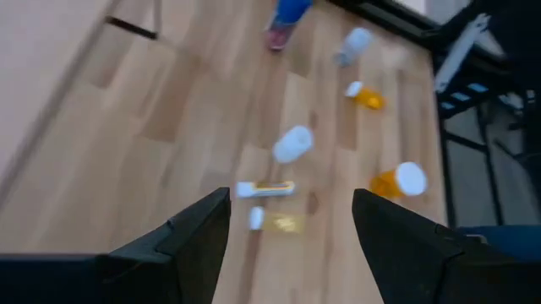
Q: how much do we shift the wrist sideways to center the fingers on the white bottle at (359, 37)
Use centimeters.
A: 12.9cm right
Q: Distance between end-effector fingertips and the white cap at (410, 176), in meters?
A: 0.316m
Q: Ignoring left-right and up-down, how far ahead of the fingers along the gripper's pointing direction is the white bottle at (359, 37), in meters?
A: 0.381m
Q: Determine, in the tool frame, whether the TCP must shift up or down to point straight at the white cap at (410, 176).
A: down
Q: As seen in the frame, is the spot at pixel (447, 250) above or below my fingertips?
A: below
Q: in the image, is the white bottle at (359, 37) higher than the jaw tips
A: yes
